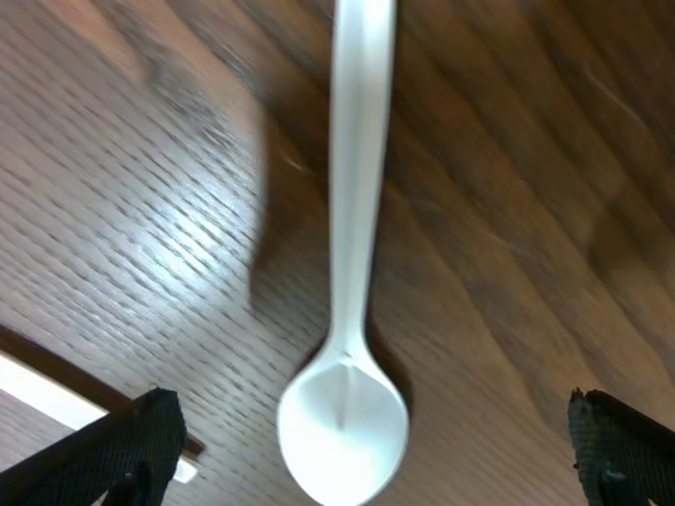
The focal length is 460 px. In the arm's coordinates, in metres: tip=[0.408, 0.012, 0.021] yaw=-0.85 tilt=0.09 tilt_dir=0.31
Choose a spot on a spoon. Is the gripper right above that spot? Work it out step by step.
Spoon: pixel (342, 408)
Where the gripper would land: (364, 337)
Error right in the image ≈ -0.006 m
Error up in the image ≈ -0.022 m
Image right, in the arm's axes = (cos(yaw), sin(yaw)) = (cos(-0.85), sin(-0.85)) = (0.660, -0.751)
Image up, in the arm's axes = (-sin(yaw), cos(yaw)) = (0.751, 0.660)
Move = error right * image right + error up * image up = -0.006 * (0.660, -0.751) + (-0.022) * (0.751, 0.660) = (-0.020, -0.010) m
Target = tip + move = (0.408, 0.012) + (-0.020, -0.010) = (0.388, 0.002) m
Distance to move = sqrt((-0.020)^2 + (-0.010)^2) = 0.022 m
Lined up (within 0.02 m)? 0.022 >= 0.02, so no
